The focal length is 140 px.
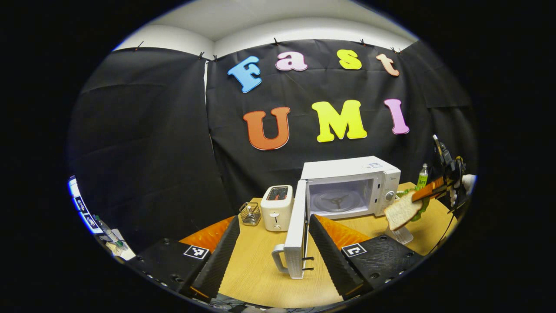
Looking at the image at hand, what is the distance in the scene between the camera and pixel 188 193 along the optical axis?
27.04 inches

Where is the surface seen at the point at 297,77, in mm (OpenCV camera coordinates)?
(140, -620, 783)

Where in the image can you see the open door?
(297, 234)

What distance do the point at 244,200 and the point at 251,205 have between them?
37.4 centimetres

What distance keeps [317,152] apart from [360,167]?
374 mm

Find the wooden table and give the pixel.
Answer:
(256, 269)

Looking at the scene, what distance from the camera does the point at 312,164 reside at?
0.651 meters

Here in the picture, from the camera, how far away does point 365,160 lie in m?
0.579

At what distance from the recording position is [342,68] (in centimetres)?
70.6

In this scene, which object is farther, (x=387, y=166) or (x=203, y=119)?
(x=203, y=119)

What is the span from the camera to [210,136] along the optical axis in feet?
2.798

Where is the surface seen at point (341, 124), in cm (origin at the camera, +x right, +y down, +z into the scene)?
(41.8, -24.2, 80.0)

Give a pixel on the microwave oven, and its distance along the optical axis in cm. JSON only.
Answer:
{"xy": [347, 187], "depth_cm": 66.0}

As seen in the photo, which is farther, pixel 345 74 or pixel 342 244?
pixel 345 74

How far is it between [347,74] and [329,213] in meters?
0.986

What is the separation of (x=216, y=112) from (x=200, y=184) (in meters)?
0.553

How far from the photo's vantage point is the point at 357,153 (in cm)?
80.6

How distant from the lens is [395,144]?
27.84 inches

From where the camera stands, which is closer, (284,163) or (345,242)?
(345,242)

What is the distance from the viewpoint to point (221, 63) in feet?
2.638
